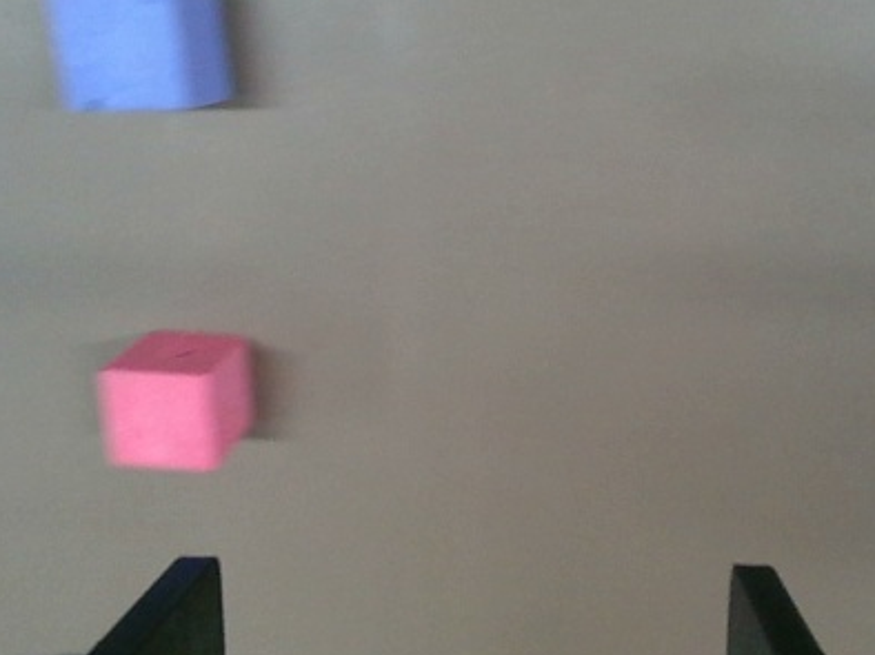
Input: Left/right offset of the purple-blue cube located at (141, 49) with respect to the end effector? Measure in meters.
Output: The lateral offset of the purple-blue cube located at (141, 49) from the gripper fingertips is 0.180 meters to the left.
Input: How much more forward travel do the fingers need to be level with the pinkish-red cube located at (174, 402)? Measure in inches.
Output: Depth-wise, along the approach, the pinkish-red cube located at (174, 402) lies in front of the fingers by 12.2 inches.
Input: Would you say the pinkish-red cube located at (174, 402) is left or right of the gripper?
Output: In this image, the pinkish-red cube located at (174, 402) sits on the gripper's left.
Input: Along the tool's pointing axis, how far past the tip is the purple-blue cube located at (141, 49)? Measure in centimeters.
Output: Looking down the gripper's axis, the fingertips are behind the purple-blue cube located at (141, 49) by 26.7 centimeters.
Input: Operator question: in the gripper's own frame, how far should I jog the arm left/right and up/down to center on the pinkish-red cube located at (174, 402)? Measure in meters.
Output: To line the gripper up with the pinkish-red cube located at (174, 402) in its own frame, it should move 0.189 meters to the left and 0.030 meters down.
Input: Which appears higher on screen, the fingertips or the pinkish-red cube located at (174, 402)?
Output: In the picture, the pinkish-red cube located at (174, 402) appears higher than the fingertips.
